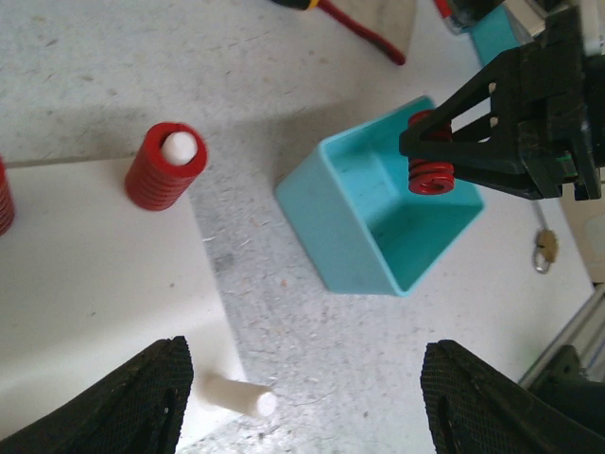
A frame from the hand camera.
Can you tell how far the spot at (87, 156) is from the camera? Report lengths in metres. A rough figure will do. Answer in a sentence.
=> From the lens, the spot at (87, 156) is about 0.21 m away.
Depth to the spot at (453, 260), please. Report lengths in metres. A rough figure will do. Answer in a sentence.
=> The spot at (453, 260) lies at roughly 0.39 m from the camera.
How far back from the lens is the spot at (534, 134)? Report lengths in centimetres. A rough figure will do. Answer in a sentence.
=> From where the picture was taken, the spot at (534, 134) is about 19 cm away.
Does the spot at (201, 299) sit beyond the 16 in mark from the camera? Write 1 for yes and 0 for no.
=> 0
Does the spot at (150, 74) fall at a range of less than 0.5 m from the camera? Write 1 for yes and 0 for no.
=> 1
